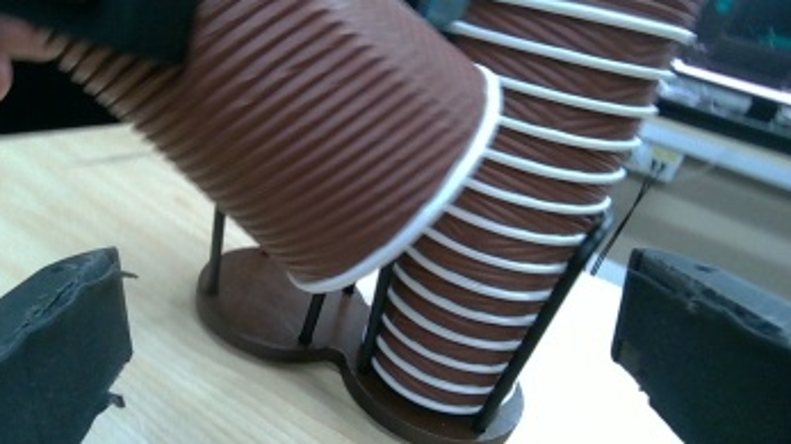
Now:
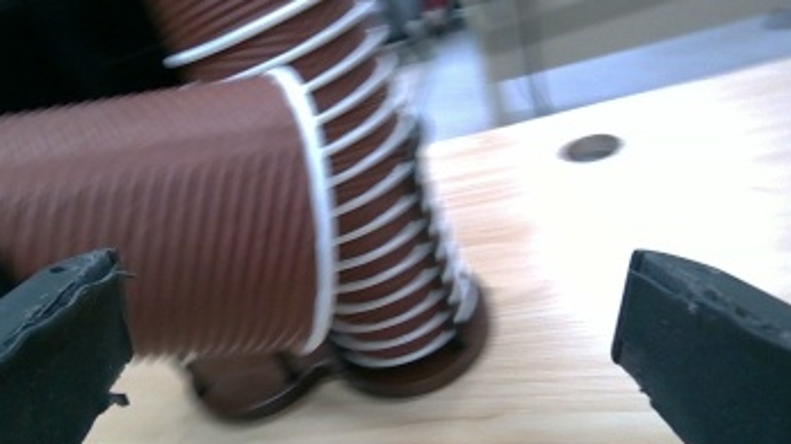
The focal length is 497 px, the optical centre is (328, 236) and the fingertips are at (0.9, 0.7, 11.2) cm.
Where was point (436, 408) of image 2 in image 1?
out of view
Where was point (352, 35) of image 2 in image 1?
[641, 87]
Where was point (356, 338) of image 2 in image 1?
[390, 343]
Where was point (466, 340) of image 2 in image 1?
[488, 427]
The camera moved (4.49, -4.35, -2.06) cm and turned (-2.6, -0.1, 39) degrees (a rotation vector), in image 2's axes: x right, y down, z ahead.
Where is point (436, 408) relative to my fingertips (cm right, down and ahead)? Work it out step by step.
Match in image 1: out of view, so can't triangulate
Estimated depth ≈ 26.0 cm
Right of the camera = (x - centre x) × depth / focal length = (436 - 328) × 26.0 / 497 = 5.6 cm
Down from the camera = (y - centre y) × depth / focal length = (408 - 236) × 26.0 / 497 = 9.0 cm
From the fingertips = (right, down, depth) - fingertips = (5.6, 9.0, 26.0) - (0.9, 0.7, 11.2) = (4.7, 8.3, 14.8) cm
Between the fingers? no
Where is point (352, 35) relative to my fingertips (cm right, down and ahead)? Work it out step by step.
Match in image 1: (641, 87)
Lens distortion: small
Corrected for the turn = (641, 87) rotated by (2.6, 0.1, -39) degrees = (474, -106)
Disparity in y = -106 - 35 = -141 px
Pixels from centre = -106 - 236 = -342 px
Depth = (focal length × move down - pixels from centre × move ahead) / disparity = (497 × (-4.35) - (-342) × (-2.06)) / (-141) = (-2161.95 - 704.52) / (-141) = -2866.47 / (-141) = 20.3 cm
Right of the camera = (x - centre x) × depth / focal length = (352 - 328) × 20.3 / 497 = 1.0 cm
Down from the camera = (y - centre y) × depth / focal length = (35 - 236) × 20.3 / 497 = -8.2 cm
From the fingertips = (right, down, depth) - fingertips = (1.0, -8.2, 20.3) - (0.9, 0.7, 11.2) = (0.1, -8.9, 9.1) cm
Between the fingers? no
